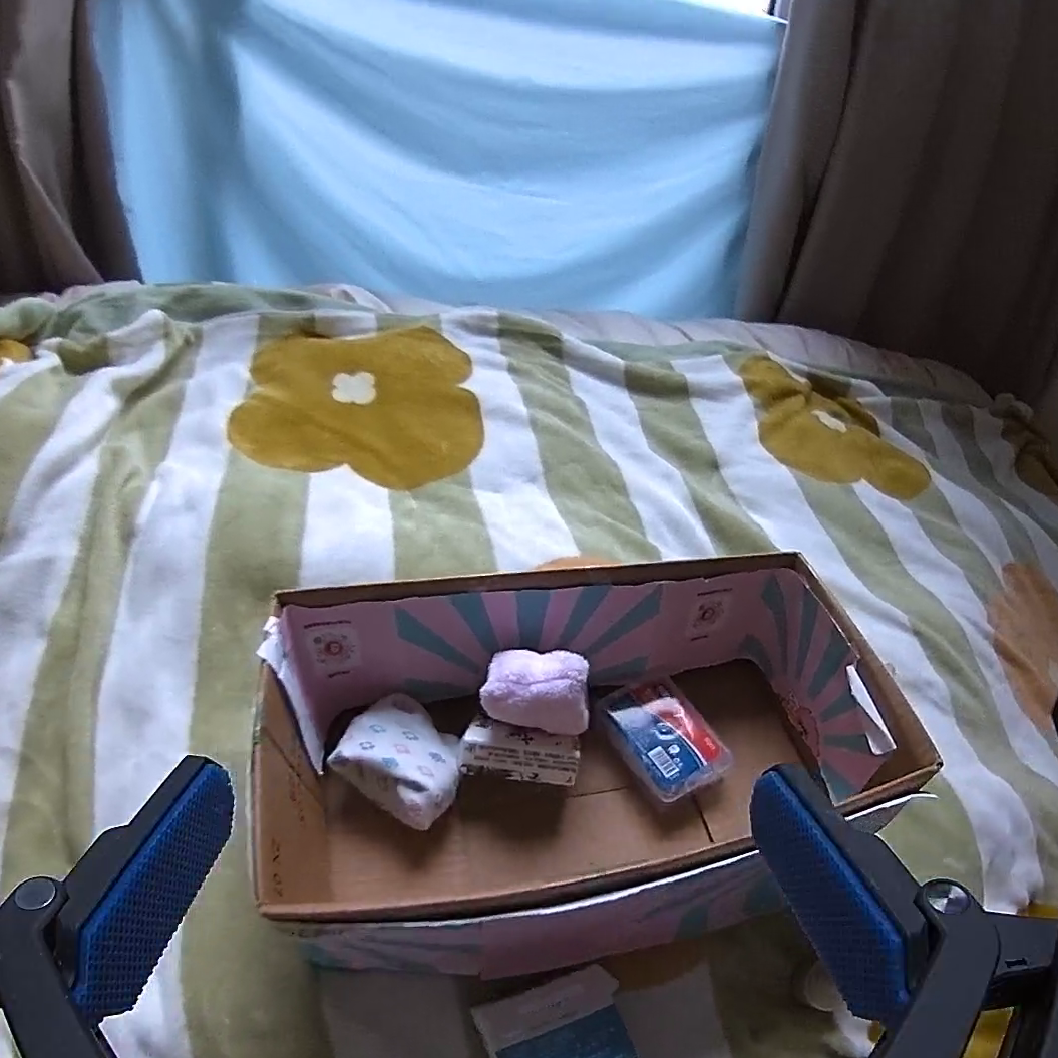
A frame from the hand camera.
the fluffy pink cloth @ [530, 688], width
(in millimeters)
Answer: Close to 55 millimeters.
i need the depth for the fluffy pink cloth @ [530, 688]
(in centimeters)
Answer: Roughly 31.7 centimeters.
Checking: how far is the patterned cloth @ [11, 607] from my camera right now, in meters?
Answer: Close to 0.349 meters.
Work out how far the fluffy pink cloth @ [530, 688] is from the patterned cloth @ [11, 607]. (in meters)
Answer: Best guess: 0.371 meters.
